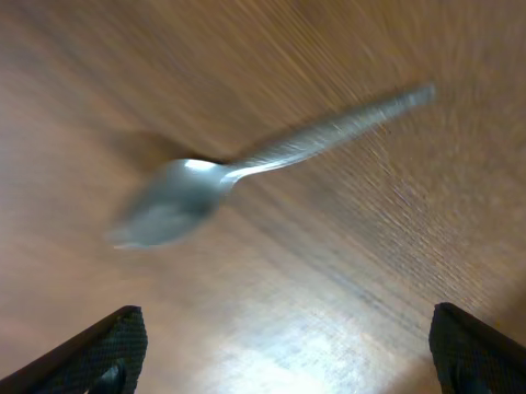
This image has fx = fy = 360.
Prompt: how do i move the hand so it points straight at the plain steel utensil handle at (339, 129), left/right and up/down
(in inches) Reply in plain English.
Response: 0.8 inches to the right and 1.3 inches up to line up with the plain steel utensil handle at (339, 129).

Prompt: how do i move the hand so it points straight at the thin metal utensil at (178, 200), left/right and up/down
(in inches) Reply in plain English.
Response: 1.8 inches to the left and 0.2 inches up to line up with the thin metal utensil at (178, 200).

